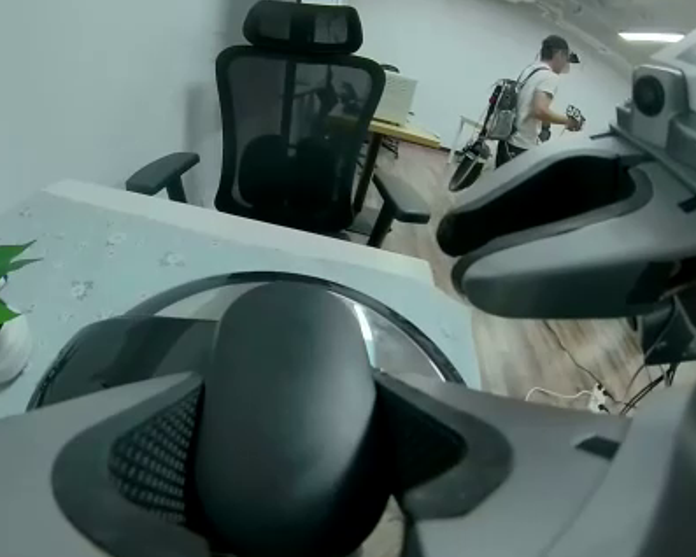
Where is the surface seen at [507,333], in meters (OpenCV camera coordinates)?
(0.881, 0.313, 1.420)

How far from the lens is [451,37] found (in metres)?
3.189

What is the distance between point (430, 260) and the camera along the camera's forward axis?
1.764 metres

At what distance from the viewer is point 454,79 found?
354.4 cm

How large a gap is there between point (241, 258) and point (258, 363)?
0.622ft

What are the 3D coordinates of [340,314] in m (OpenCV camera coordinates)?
(-0.003, 0.015, 0.109)

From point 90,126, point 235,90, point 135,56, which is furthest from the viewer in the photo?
point 235,90

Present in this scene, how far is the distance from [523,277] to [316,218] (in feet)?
2.760

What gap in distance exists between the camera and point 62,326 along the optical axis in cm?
13.7

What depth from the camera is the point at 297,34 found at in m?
0.585

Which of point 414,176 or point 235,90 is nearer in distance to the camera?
point 235,90

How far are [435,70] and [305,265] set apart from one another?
4.787m

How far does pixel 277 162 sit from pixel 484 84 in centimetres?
465.0

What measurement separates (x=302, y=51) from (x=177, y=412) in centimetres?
90.7

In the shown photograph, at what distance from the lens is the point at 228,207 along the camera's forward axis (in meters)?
0.812

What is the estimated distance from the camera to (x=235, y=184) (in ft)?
2.556

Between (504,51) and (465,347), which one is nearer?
(465,347)

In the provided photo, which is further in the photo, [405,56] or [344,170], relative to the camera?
[405,56]

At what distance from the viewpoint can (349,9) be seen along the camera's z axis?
555 mm

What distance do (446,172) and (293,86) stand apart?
11.199 ft

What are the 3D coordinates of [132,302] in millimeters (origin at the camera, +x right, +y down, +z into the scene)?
(-179, 26, 178)

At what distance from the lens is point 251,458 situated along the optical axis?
67mm

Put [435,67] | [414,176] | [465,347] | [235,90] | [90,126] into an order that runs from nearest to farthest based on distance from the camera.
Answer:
1. [465,347]
2. [90,126]
3. [235,90]
4. [414,176]
5. [435,67]
